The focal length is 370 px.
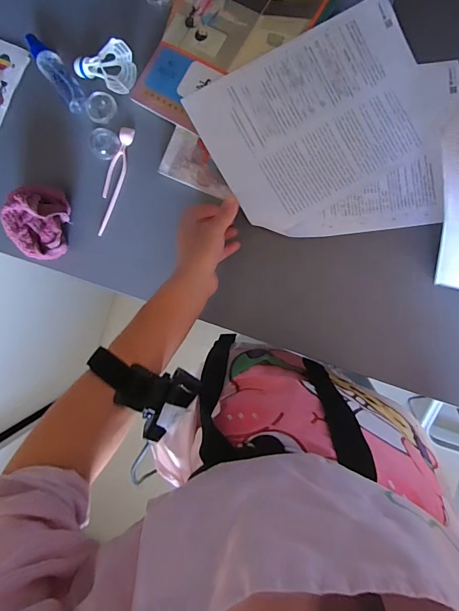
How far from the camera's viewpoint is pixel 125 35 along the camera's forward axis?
48.7 cm

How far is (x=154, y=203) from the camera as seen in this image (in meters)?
0.513

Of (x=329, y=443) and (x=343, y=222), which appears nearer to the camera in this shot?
(x=329, y=443)

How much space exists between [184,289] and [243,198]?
0.501ft

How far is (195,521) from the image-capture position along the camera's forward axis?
0.764ft

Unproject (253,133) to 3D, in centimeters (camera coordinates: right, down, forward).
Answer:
(3.1, -22.4, 44.7)

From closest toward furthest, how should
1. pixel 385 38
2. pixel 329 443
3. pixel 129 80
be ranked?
pixel 329 443 → pixel 385 38 → pixel 129 80

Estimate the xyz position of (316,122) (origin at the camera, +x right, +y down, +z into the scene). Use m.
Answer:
(0.114, -0.240, 0.447)

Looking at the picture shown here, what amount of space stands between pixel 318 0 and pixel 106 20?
30.4 cm

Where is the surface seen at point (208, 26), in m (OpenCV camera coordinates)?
(-0.028, -0.375, 0.448)

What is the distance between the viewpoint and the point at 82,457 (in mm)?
328

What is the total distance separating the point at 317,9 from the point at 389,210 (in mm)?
279

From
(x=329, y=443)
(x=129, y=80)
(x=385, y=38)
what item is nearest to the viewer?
(x=329, y=443)

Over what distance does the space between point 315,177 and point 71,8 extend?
17.50 inches

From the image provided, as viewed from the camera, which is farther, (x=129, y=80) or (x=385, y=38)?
(x=129, y=80)

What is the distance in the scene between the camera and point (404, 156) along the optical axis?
45.8cm

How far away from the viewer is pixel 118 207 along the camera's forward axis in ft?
1.673

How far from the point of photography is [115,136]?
19.39 inches

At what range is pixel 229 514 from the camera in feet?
0.770

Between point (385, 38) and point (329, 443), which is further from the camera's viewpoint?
point (385, 38)

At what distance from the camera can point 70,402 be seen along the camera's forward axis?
13.06 inches

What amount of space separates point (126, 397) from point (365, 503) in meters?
0.206

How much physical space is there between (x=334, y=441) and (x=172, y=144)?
0.407m
